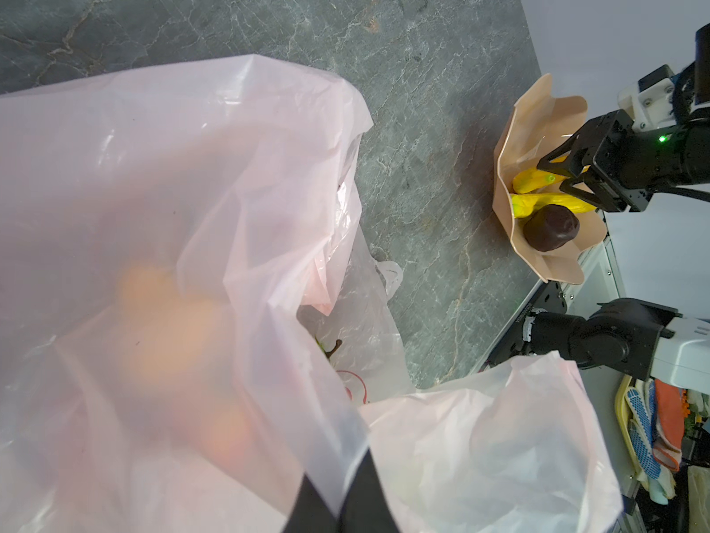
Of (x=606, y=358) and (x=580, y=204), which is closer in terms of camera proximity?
(x=606, y=358)

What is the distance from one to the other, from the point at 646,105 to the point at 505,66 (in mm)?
177

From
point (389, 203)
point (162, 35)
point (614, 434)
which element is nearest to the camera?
point (162, 35)

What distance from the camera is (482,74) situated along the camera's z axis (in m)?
0.423

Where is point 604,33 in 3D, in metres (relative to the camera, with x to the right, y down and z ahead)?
(0.367, -0.323, 0.464)

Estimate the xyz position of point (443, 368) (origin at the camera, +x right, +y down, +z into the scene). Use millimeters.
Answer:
(108, 118, 383)

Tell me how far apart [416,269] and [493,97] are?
0.887 feet

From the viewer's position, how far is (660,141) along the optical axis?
0.315 meters

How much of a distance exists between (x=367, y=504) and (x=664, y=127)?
47.9cm

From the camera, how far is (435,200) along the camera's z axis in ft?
1.228

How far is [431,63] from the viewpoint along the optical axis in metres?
0.370

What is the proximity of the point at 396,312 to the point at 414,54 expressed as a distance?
0.925 ft

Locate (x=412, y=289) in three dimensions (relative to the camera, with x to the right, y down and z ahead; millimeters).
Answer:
(66, 25, 355)

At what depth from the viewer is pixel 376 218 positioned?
1.071 ft

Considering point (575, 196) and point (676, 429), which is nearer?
point (575, 196)

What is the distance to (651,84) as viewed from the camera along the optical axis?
0.357 metres

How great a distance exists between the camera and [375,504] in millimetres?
61

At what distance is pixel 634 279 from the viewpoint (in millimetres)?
665

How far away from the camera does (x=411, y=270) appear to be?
35.4cm

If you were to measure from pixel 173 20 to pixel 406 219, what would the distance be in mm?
271

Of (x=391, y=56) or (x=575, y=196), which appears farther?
(x=575, y=196)

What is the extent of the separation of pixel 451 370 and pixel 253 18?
41.2cm

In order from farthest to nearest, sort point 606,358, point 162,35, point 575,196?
point 575,196, point 606,358, point 162,35
